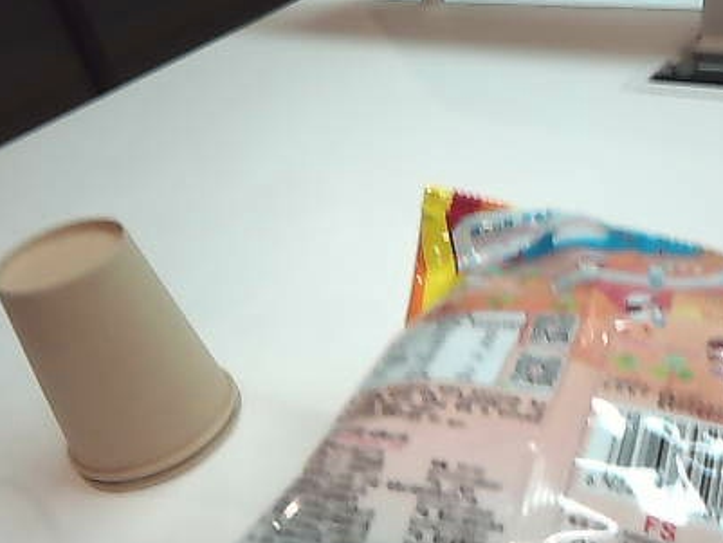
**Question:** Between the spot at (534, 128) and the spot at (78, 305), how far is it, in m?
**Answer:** 0.343 m

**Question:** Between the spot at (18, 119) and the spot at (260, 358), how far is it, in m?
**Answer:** 2.766 m

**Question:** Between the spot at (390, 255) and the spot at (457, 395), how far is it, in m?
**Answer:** 0.277 m

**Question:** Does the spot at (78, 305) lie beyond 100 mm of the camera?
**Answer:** Yes

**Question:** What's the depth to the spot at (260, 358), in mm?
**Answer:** 420 mm

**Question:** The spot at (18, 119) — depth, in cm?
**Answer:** 290.8 cm

